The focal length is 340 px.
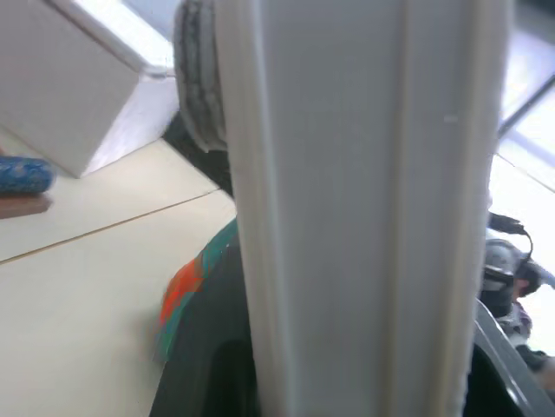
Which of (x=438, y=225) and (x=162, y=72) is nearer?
(x=438, y=225)

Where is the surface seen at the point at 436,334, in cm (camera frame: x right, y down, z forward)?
(2.9, 2.2, 6.2)

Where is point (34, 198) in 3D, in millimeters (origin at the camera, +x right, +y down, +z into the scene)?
(-275, -14, 384)

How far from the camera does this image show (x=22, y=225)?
1.179ft

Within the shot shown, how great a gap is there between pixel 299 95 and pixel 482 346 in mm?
60

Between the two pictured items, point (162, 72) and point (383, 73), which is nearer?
point (383, 73)

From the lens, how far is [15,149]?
0.44 meters

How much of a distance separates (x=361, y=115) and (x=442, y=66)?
1.4 centimetres

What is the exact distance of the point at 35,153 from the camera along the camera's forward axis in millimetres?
462

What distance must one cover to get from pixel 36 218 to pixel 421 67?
17.29 inches

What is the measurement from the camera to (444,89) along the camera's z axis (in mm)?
52

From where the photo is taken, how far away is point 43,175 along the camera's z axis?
0.38 m

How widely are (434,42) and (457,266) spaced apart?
37 mm

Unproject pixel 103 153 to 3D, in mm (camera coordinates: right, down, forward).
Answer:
(-254, -84, 499)

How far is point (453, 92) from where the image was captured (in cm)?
5.2

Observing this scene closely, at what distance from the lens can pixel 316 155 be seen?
0.06 meters

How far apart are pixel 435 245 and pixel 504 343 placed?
1.20 inches

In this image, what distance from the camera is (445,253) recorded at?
0.192ft

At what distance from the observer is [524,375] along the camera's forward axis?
0.211ft

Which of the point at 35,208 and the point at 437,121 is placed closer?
the point at 437,121
